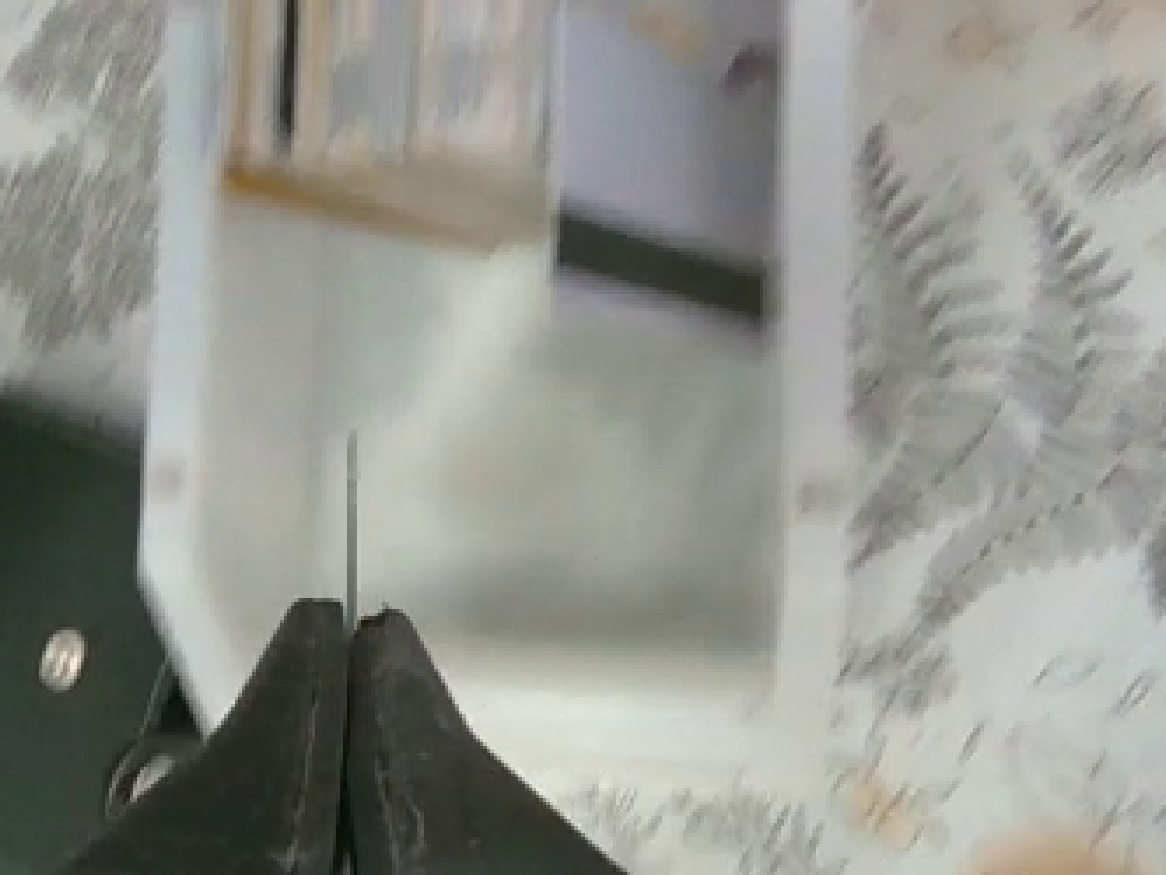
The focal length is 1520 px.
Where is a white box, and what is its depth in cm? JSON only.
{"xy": [600, 463], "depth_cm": 32.9}
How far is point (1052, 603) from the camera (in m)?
0.307
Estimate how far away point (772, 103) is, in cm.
30.2
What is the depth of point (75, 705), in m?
0.336
